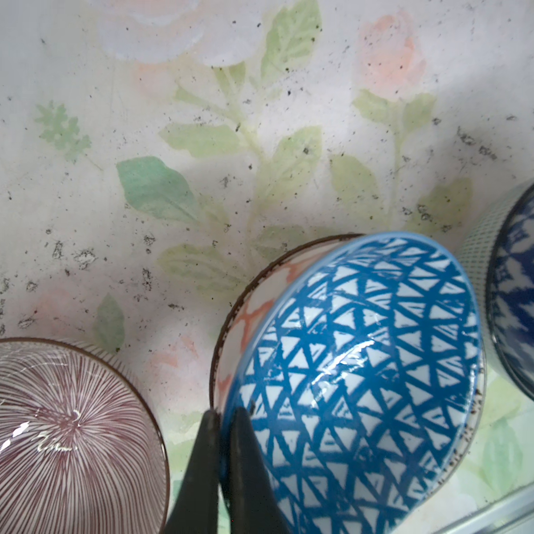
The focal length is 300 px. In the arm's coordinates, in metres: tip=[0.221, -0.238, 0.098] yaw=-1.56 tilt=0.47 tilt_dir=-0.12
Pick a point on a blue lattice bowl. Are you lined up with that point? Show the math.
Blue lattice bowl: at (354, 384)
Going straight down, the gripper lands at: (213, 348)
Gap right in the picture ≈ 0.073 m
Gap up in the picture ≈ -0.011 m
Picture right, in the arm's axes = (cos(yaw), sin(yaw)) = (cos(-1.56), sin(-1.56)) = (0.011, -1.000)
Picture up, in the arm's axes = (-sin(yaw), cos(yaw)) = (1.000, 0.011)
Move = gap right × picture right + gap up × picture up = 0.073 × (0.011, -1.000) + (-0.011) × (1.000, 0.011) = (-0.010, -0.073) m
Goal = tip + move = (0.221, -0.238) + (-0.010, -0.073) = (0.211, -0.311) m
Distance to move = √((-0.010)² + (-0.073)²) = 0.074 m
Lined up (within 0.02 m)? 0.074 ≥ 0.02, so no
